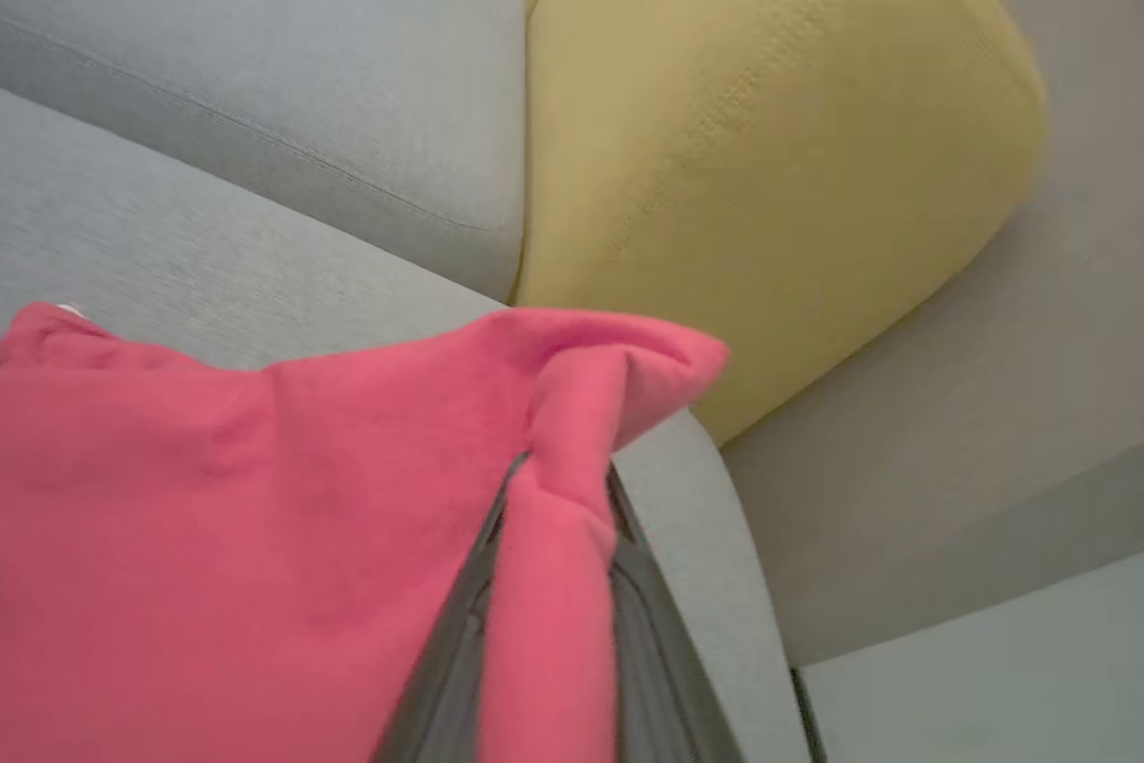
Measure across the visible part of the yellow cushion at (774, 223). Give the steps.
Real size ≈ 40.5 cm
Edge pixels: (525, 223), (1003, 223)
Size in pixels = 1003 − 525 = 478 px
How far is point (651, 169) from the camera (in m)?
0.390
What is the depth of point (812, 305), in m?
0.450
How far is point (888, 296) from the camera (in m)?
0.444
